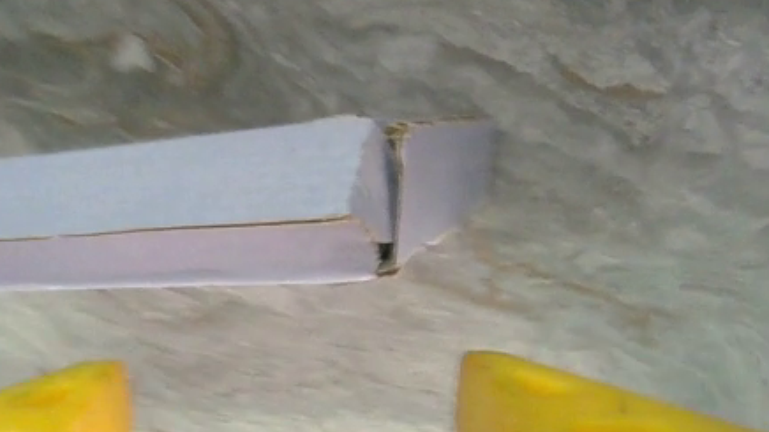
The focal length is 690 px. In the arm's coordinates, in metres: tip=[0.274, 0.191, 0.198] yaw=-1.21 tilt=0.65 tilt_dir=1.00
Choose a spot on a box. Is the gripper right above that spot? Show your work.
Box: at (74, 208)
Where the gripper would land: (494, 248)
Offset right in the image: about -0.072 m
Offset up in the image: about 0.023 m
Image right, in the arm's axes = (cos(yaw), sin(yaw)) = (cos(-1.21), sin(-1.21)) = (0.353, -0.936)
Image up, in the arm's axes = (-sin(yaw), cos(yaw)) = (0.936, 0.353)
Move = offset right * image right + offset up * image up = -0.072 * (0.353, -0.936) + 0.023 * (0.936, 0.353) = (-0.004, 0.076) m
Target = tip + move = (0.274, 0.191) + (-0.004, 0.076) = (0.270, 0.267) m
Length of the move = sqrt((-0.004)^2 + 0.076^2) = 0.076 m
Lined up (within 0.02 m)? 0.076 >= 0.02, so no
